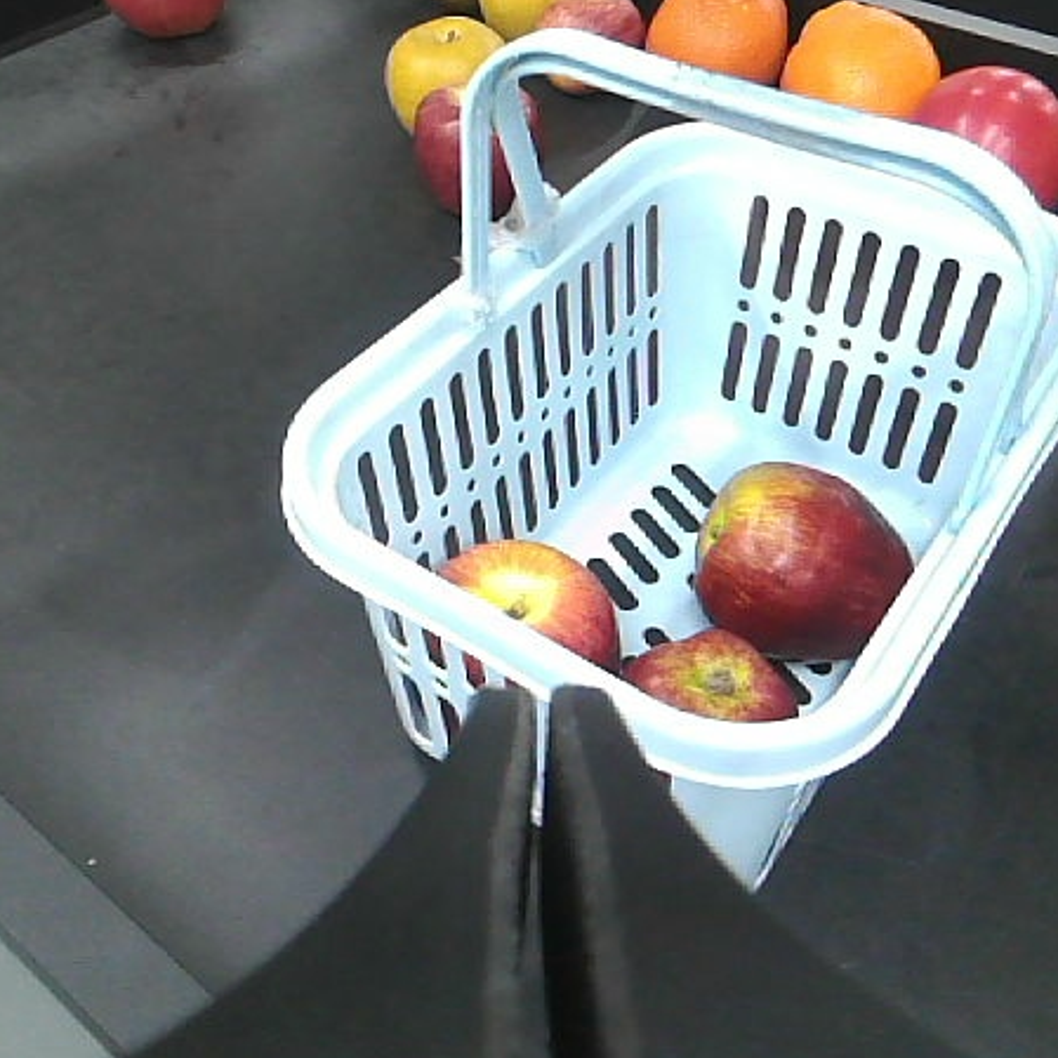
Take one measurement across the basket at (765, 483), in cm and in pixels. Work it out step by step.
Physical size ≈ 19.7 cm
Edges: (424, 303), (968, 590)
Size in pixels = √((968 - 424)² + (590 - 303)²) = 615 px
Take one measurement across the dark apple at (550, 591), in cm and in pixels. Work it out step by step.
Physical size ≈ 6.1 cm
Edges: (471, 547), (615, 628)
Size in pixels = √((615 - 471)² + (628 - 547)²) = 165 px
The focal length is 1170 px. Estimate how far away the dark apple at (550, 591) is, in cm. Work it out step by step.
Distance from the camera = focal length · physical size / size in pixels = 1170 · 6.1 / 165 = 43.3 cm
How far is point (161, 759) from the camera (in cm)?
44.8
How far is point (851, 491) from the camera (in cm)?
45.3
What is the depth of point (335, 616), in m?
0.497
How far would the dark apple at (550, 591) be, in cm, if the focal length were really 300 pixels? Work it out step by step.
Distance from the camera = focal length · physical size / size in pixels = 300 · 6.1 / 165 = 11.1 cm
